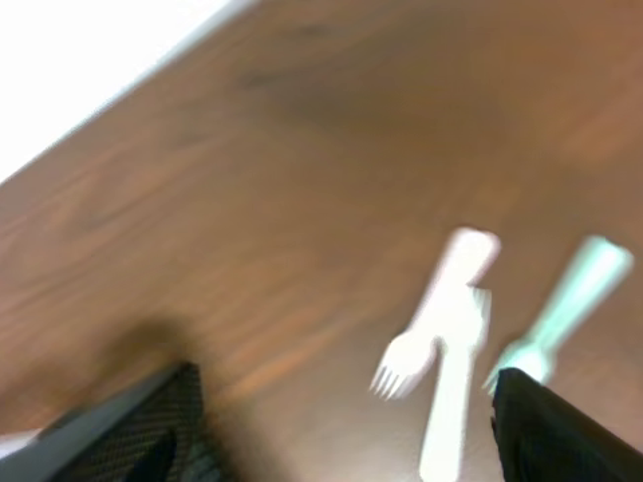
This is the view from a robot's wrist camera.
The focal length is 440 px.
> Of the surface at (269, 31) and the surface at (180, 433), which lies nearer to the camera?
The closer one is the surface at (180, 433).
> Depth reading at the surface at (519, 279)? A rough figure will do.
The depth is 0.36 meters.
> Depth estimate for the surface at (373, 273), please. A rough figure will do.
Around 0.39 meters.
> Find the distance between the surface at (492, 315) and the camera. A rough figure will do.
About 0.36 meters from the camera.
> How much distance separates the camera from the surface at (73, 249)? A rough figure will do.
That's 0.46 meters.
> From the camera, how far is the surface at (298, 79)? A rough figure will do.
That's 0.44 meters.
